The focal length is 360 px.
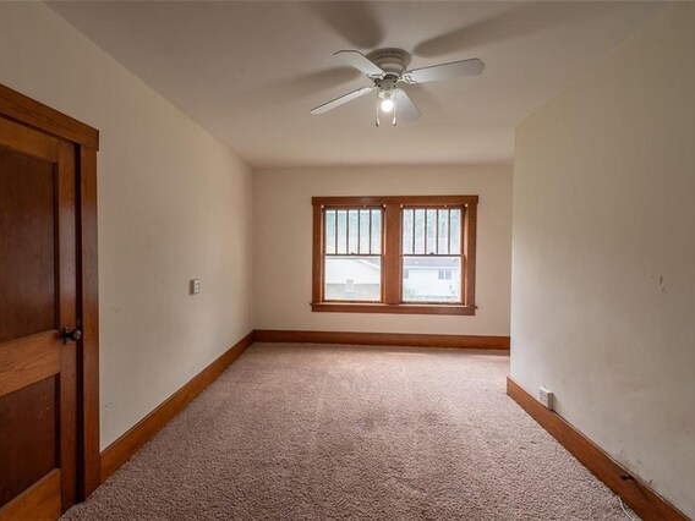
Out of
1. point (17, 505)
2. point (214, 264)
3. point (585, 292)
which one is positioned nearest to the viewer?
point (17, 505)

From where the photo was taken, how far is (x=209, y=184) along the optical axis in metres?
3.60

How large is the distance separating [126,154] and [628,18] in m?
2.85

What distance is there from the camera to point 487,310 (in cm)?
501

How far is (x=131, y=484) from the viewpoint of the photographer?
78.9 inches

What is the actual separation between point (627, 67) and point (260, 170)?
4.14 m

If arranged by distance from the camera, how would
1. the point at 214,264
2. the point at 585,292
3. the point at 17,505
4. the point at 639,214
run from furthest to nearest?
the point at 214,264, the point at 585,292, the point at 639,214, the point at 17,505

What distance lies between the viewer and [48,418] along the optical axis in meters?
1.71

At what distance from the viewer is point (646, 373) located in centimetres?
190

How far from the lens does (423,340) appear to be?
502 cm

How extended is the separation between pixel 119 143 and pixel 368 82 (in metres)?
1.66

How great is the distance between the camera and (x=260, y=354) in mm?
4529

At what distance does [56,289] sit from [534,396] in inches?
131

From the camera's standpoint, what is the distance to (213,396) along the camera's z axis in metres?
3.22

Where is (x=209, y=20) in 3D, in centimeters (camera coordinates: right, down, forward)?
(-68, -119, 176)

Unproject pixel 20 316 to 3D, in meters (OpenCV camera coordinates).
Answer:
(-1.47, 0.25, 1.56)

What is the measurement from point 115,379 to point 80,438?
36 cm

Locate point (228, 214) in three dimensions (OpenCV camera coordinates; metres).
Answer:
(-1.39, -0.53, 4.16)

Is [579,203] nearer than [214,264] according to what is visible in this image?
Yes

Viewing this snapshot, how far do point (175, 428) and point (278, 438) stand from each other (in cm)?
79

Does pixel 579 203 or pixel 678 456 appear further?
pixel 579 203

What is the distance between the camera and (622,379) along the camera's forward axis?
6.78 feet

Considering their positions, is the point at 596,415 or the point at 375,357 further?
the point at 375,357
